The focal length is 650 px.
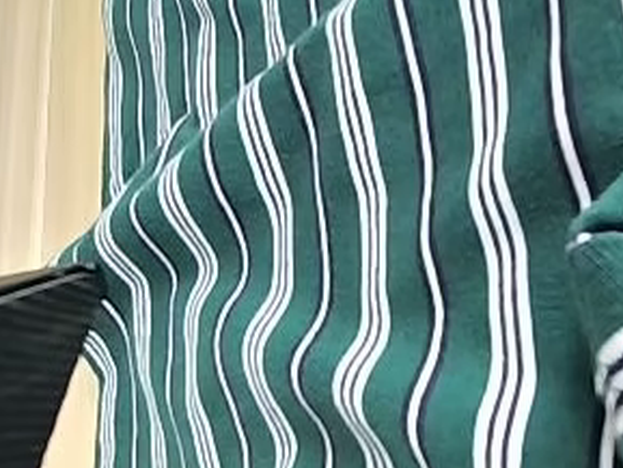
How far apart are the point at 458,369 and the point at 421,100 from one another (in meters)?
0.054

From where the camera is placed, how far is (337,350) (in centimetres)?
14.3

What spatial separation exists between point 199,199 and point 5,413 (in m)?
0.114

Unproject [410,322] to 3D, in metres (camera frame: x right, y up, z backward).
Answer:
(0.020, -0.017, -0.127)

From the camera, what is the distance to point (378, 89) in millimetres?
139

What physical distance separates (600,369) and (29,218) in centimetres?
30.0

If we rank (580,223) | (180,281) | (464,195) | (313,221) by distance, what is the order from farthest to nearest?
(180,281)
(313,221)
(464,195)
(580,223)

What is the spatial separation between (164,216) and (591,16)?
13.5 centimetres

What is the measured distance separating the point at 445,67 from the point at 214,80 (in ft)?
0.310

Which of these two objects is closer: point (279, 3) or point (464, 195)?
point (464, 195)

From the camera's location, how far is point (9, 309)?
0.078m

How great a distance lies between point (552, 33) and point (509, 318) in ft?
0.162

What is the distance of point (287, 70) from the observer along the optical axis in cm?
16.0

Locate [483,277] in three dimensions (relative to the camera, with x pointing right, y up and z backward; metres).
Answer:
(0.031, -0.008, -0.114)

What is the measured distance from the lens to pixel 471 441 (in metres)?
0.109

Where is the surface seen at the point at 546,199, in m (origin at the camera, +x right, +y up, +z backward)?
(0.039, 0.006, -0.105)

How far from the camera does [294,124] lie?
161mm

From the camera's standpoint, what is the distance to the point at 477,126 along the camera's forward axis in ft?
0.389

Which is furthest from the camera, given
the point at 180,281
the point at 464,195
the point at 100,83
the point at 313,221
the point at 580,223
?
the point at 100,83

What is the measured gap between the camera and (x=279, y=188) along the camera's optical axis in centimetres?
16.7

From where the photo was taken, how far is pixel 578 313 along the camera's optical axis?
98mm

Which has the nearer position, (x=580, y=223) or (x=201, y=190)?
(x=580, y=223)

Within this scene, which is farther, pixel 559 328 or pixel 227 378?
pixel 227 378
